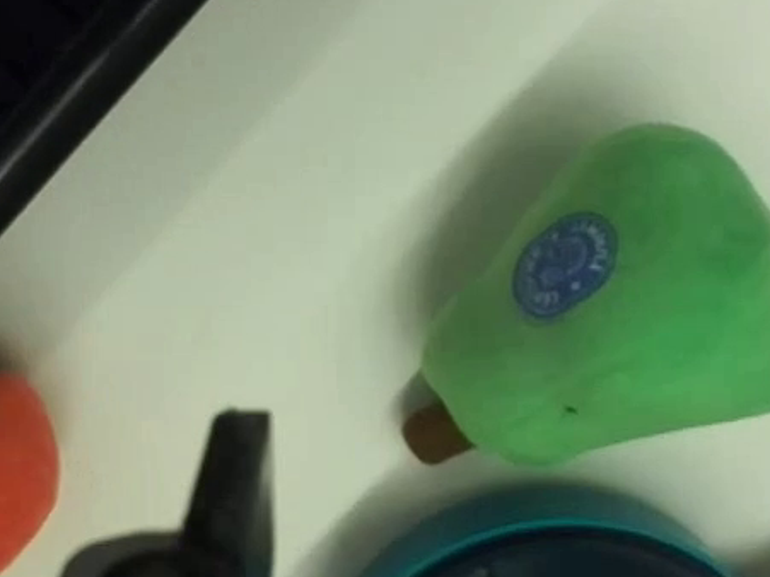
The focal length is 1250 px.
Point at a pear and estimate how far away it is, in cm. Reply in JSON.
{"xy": [647, 320], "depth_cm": 23.5}
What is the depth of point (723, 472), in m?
0.312
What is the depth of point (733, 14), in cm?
27.8
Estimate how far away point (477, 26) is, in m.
0.276
